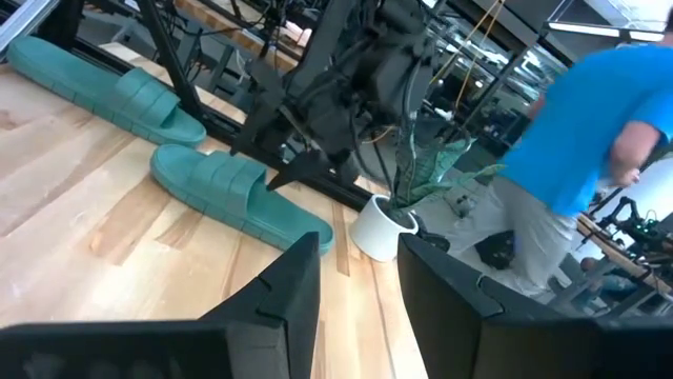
**From the wrist camera view, how far is the potted plant at pixel x=386, y=219 from the fingertips? (Unit: millimeters) Return JSON.**
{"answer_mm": 447}

